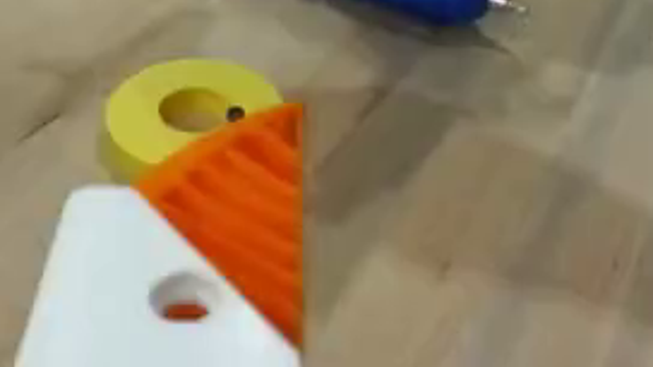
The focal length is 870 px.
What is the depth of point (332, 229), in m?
0.393
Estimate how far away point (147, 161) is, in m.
0.403
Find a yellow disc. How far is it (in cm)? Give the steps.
Location: (183, 97)
Endpoints: (101, 145), (245, 69)
Apparent size = sqrt((245 - 101)**2 + (145 - 69)**2) = 163 px
Real size ~ 8.6 cm
Distance from the camera = focal length * real size / apparent size = 870 * 8.6 / 163 = 45.9 cm
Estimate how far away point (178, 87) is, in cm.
44.8
